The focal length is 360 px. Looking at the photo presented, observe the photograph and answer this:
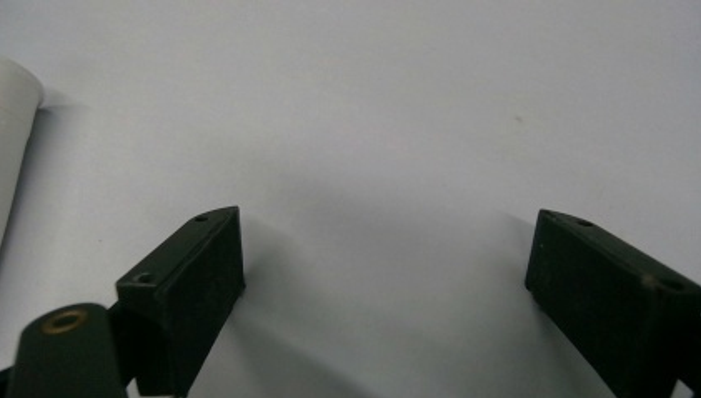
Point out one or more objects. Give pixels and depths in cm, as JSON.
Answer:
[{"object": "white tube", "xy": [14, 125], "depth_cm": 11.2}]

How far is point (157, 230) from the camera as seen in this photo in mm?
108

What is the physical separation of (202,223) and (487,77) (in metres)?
0.118

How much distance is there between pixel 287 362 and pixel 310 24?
0.134 metres

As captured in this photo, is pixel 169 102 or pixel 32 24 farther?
pixel 32 24

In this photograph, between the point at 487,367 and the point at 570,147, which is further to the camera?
the point at 570,147

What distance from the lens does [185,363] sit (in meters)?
0.063

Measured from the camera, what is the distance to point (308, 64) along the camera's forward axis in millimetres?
144

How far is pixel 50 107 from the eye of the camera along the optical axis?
13.3 centimetres

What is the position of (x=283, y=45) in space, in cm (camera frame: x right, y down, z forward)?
(-2.8, -6.3, 14.9)

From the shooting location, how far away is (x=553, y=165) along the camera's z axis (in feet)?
0.395

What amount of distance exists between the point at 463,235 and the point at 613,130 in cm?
7.2

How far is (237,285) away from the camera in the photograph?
3.64 inches

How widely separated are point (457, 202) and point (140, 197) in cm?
10.0

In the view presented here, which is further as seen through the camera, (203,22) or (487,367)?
(203,22)

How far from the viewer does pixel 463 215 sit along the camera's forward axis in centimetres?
11.1

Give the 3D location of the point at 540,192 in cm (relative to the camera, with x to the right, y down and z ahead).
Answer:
(6.1, -0.2, 11.5)

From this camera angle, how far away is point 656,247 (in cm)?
10.6
